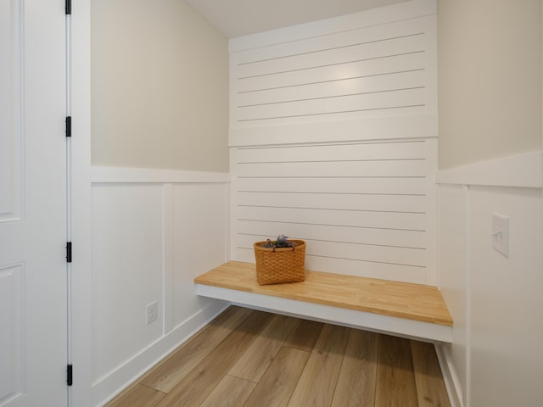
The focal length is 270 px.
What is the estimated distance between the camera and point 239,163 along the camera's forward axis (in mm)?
2402

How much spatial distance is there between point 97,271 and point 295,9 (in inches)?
83.2

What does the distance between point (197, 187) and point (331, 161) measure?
1032mm

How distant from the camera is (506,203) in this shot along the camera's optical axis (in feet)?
2.52

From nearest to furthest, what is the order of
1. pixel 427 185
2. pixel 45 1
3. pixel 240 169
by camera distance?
pixel 45 1
pixel 427 185
pixel 240 169

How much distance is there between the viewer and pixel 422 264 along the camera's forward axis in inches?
74.6

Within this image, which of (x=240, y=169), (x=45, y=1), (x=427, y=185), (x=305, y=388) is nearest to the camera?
(x=45, y=1)

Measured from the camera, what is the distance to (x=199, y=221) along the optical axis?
2.05 m

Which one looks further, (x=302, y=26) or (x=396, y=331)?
(x=302, y=26)

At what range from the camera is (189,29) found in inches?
76.0

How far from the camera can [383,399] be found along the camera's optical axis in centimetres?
139

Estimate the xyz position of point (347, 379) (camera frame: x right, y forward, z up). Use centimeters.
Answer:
(43, 154, -99)

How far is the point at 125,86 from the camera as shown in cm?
146

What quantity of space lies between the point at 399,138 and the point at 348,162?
38 centimetres

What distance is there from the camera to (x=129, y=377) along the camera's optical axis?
1.49 metres

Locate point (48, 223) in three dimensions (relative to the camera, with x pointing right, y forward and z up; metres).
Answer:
(-0.94, 1.16, -0.08)

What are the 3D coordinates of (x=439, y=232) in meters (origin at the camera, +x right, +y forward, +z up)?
(1.08, 1.76, -0.19)

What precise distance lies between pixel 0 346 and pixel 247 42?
244 cm

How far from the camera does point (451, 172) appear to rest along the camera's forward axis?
4.53ft

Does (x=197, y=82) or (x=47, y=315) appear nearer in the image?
(x=47, y=315)

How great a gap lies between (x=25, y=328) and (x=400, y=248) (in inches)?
82.3

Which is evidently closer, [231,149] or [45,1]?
[45,1]

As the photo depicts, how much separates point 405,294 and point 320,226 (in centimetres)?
75
